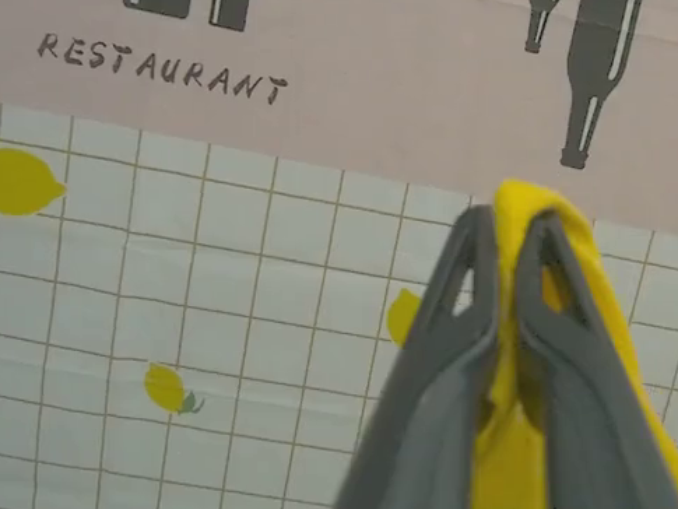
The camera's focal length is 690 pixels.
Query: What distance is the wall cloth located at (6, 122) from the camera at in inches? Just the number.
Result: 21.0
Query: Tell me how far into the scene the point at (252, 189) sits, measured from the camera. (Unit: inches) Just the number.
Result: 20.7
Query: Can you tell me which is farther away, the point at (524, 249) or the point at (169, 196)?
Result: point at (169, 196)
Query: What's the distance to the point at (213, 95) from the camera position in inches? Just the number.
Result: 20.1
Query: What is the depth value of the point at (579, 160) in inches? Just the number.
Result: 19.5
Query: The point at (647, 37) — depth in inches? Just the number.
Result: 18.3
